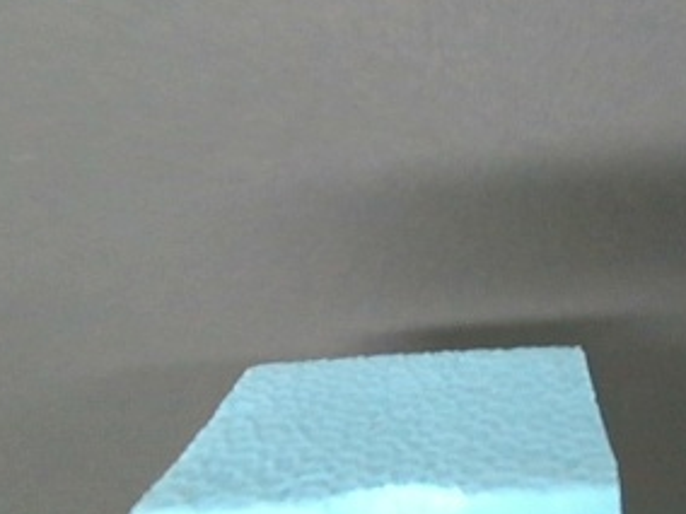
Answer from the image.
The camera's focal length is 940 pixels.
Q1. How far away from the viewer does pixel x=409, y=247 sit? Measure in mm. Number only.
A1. 217

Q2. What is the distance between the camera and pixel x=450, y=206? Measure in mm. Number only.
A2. 213

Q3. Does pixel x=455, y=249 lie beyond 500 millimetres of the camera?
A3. No

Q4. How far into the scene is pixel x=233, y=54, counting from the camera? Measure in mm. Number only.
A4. 214

